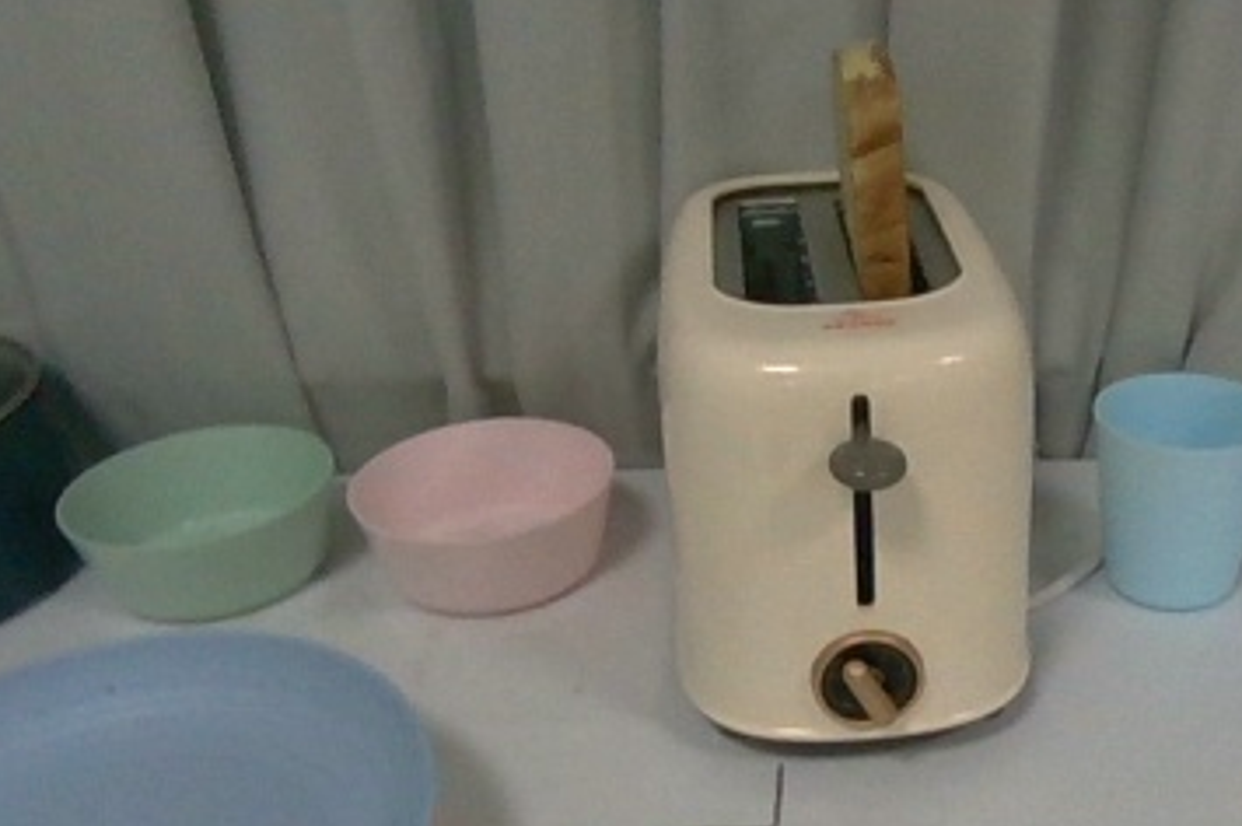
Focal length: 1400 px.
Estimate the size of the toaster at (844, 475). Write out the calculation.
True span ≈ 20.4 cm
Edge pixels: (844, 225), (844, 740)
Span in pixels = 740 − 225 = 515 px
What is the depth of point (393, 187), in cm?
62.7
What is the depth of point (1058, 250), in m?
0.652
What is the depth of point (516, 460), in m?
0.678
